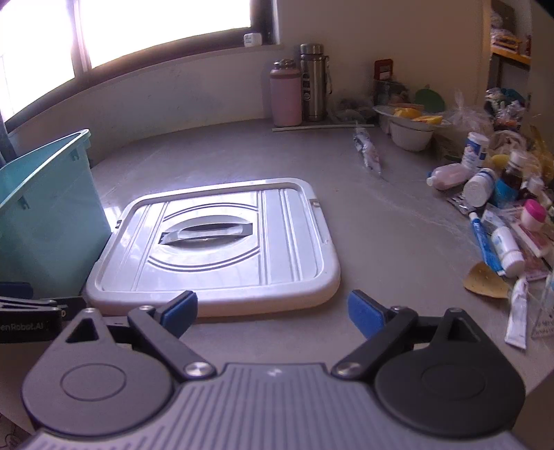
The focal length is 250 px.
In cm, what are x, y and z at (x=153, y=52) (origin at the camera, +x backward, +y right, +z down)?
(-67.1, -42.3, -61.8)

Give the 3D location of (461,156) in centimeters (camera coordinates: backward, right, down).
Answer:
(-42.3, 40.2, -15.1)

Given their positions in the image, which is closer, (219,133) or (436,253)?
(436,253)

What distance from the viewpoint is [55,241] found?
221mm

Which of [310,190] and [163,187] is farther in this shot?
[163,187]

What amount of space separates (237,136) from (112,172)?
1.138 feet

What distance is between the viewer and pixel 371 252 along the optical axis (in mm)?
295

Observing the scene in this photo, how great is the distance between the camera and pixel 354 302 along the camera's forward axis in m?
0.116

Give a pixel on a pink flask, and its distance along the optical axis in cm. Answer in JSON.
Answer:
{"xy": [286, 93], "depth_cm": 60.6}

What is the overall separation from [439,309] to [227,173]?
0.417m

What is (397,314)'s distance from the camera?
0.266ft

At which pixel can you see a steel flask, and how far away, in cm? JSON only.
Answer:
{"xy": [313, 83], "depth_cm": 62.0}

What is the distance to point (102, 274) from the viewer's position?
0.896ft

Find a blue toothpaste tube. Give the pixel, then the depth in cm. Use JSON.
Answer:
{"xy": [485, 242], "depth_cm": 26.9}

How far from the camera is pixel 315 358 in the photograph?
20.3 cm

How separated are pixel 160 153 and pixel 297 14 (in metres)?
0.561

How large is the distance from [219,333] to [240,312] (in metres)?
0.030

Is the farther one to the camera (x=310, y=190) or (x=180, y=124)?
(x=180, y=124)

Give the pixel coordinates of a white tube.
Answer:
[516, 318]

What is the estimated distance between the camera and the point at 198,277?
0.875 feet

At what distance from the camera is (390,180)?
1.363ft
